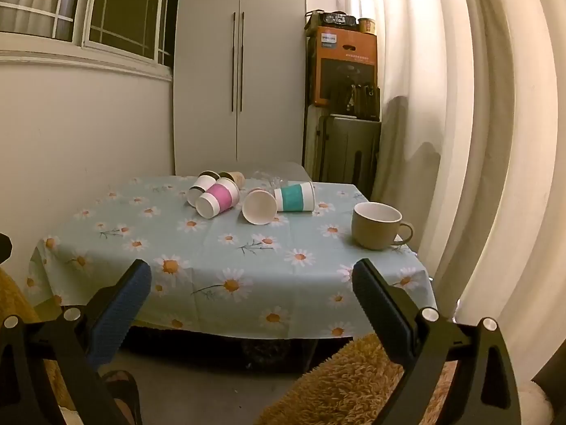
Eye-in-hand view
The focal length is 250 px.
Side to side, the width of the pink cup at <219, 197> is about 6.3 cm.
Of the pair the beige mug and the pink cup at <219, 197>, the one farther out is the pink cup.
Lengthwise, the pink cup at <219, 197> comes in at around 11.3 cm.
